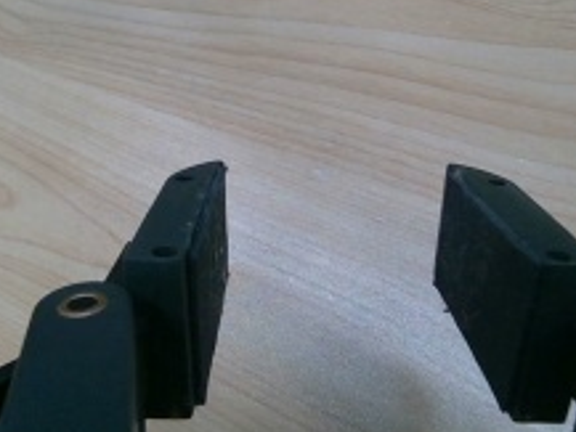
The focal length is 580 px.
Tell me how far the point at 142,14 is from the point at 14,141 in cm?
6.8

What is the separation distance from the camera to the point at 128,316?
0.068m

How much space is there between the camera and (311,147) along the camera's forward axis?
16.5cm

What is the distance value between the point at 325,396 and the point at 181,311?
2.36 inches

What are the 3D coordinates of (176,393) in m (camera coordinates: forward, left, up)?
(0.079, 0.015, -0.024)

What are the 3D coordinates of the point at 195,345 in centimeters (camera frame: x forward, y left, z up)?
(7.8, 1.2, -1.7)

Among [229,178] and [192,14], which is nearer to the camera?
[229,178]

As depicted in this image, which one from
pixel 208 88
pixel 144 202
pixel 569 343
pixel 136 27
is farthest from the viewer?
pixel 136 27

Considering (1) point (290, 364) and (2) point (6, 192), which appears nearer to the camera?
(1) point (290, 364)

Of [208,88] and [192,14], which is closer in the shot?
[208,88]

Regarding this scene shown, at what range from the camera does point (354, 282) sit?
139mm

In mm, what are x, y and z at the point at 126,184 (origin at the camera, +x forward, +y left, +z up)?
(163, 46, 9)

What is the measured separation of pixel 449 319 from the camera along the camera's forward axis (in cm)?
13.2

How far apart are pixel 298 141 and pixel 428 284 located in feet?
0.184

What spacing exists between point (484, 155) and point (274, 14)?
91mm

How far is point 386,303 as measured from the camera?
5.32 inches

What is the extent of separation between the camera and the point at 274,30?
0.196 meters

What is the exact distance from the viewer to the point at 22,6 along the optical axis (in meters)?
0.218

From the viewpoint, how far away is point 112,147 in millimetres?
171

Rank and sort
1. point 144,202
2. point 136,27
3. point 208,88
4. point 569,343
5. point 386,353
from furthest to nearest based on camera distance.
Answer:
point 136,27
point 208,88
point 144,202
point 386,353
point 569,343

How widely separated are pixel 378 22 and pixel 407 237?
0.087m

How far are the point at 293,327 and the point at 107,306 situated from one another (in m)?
0.070

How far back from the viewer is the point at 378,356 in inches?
5.05
